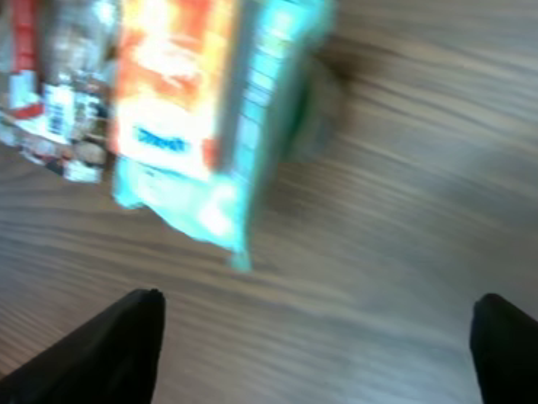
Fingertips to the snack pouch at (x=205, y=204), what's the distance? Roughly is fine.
5 inches
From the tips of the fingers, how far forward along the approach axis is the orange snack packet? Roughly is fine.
4 inches
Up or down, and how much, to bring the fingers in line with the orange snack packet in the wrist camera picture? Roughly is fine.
up 1 inch
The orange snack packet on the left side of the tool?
yes
